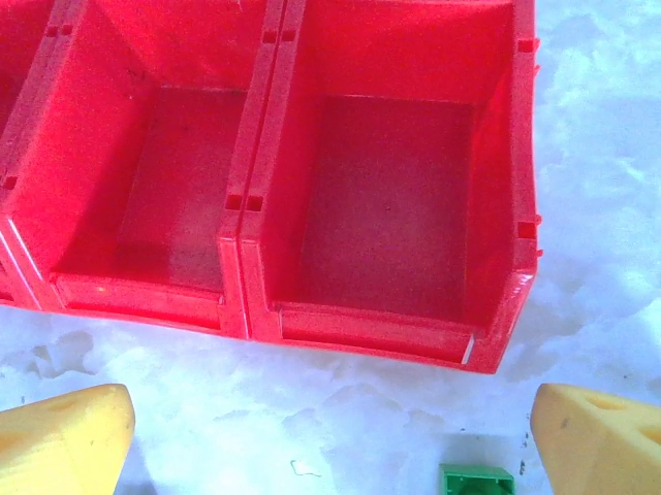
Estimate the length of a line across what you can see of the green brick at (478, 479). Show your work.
Real size ≈ 3.3 cm
Edges: (440, 479), (513, 479)
Apparent size = 513 - 440 = 73 px
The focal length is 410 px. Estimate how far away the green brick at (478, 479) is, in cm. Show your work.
Distance = focal length · real size / apparent size = 410 · 3.3 / 73 = 18.5 cm
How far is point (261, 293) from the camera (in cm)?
18.5
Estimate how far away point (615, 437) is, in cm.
6.8
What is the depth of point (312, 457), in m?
0.218
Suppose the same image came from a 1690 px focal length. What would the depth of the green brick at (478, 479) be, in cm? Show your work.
Distance = focal length · real size / apparent size = 1690 · 3.3 / 73 = 76.4 cm
